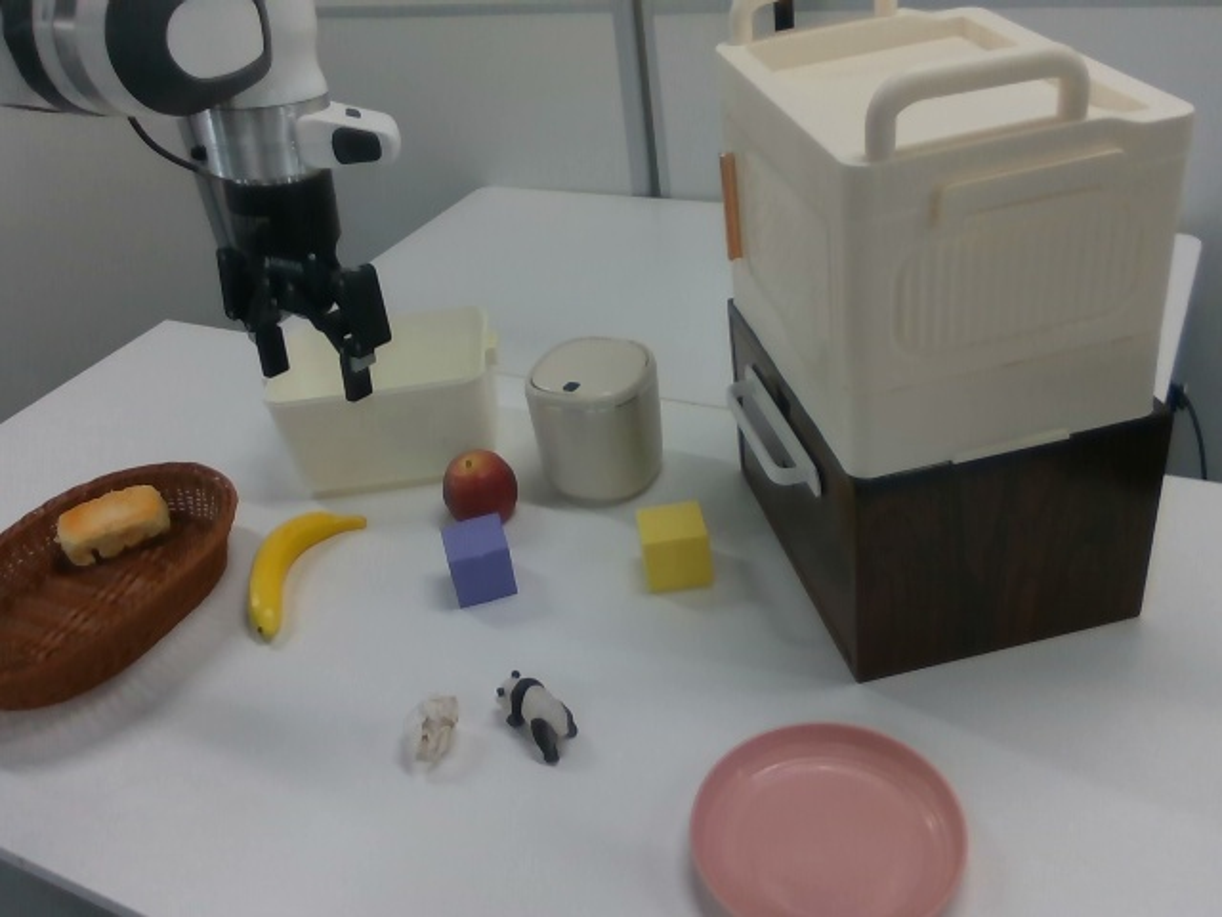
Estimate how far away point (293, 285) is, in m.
0.826
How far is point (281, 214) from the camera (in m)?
0.793
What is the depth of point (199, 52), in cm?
67.6
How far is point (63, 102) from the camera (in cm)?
70.7
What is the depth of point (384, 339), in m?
0.836
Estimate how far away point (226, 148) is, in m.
0.767
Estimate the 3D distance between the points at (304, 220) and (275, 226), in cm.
2.0
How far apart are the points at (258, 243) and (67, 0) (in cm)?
19.3
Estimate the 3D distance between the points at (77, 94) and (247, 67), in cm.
10.0
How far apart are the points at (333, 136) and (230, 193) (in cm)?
8.4
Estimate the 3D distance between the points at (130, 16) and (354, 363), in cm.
27.8
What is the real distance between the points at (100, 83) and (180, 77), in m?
0.046
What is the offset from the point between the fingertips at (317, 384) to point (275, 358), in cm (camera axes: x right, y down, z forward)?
-3.7, -2.2, 1.5
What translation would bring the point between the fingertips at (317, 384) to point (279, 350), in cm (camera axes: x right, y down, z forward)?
-3.4, -2.8, 1.7
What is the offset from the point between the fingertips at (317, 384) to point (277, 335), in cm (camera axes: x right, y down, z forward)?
-3.4, -3.9, 1.2
